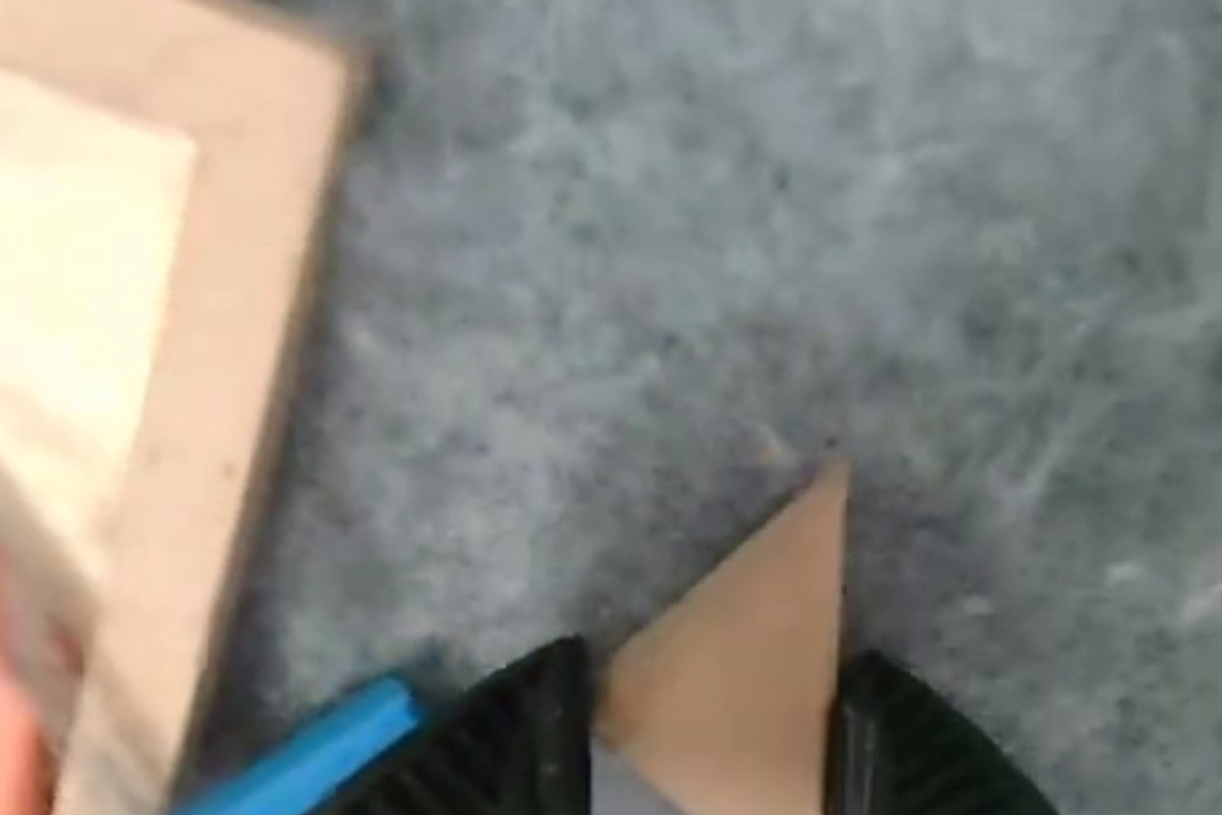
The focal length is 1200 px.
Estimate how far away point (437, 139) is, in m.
0.10
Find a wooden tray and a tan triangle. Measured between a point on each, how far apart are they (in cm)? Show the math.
Wooden tray: pixel (81, 145), depth ≈ 10.1 cm
Tan triangle: pixel (720, 696), depth ≈ 11.5 cm
Difference across the image ≈ 7.2 cm
Depth difference = 11.5 - 10.1 = 1.4 cm
Total distance = √(difference across the image² + depth difference²) = √(7.2² + 1.4²) = 7.3 cm
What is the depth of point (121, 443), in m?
0.11
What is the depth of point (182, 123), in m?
0.10
